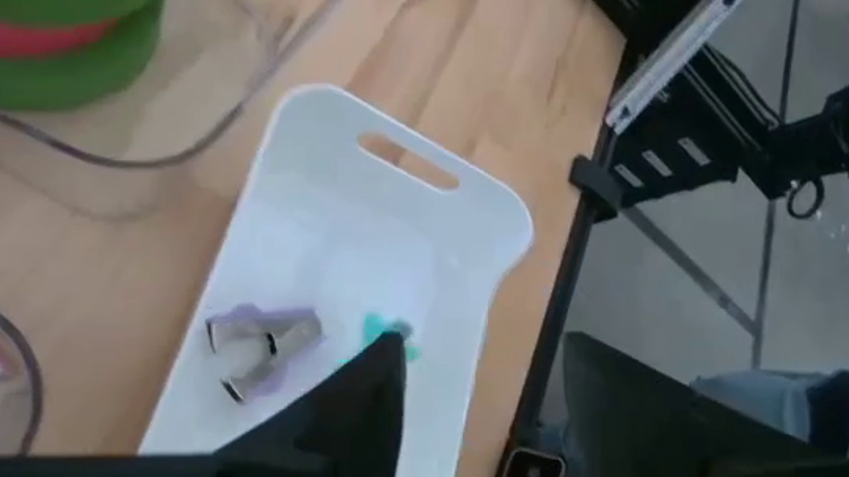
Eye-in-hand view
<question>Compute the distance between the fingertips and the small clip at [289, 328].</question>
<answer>7.0 inches.</answer>
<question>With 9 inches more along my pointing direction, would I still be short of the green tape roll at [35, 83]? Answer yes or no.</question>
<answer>No.</answer>
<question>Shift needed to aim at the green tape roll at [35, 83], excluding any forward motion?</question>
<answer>Left: 7.1 inches / up: 2.2 inches.</answer>
